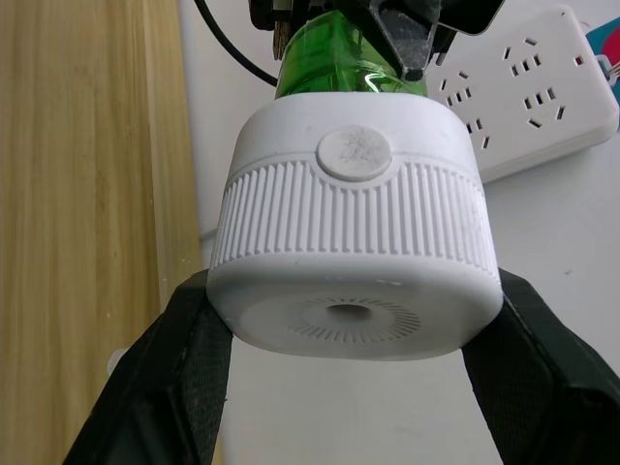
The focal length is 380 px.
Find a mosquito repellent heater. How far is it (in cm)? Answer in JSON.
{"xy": [354, 252], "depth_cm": 6.0}
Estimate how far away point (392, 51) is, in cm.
9.0
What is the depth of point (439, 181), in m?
0.067
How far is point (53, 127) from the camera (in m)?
0.297
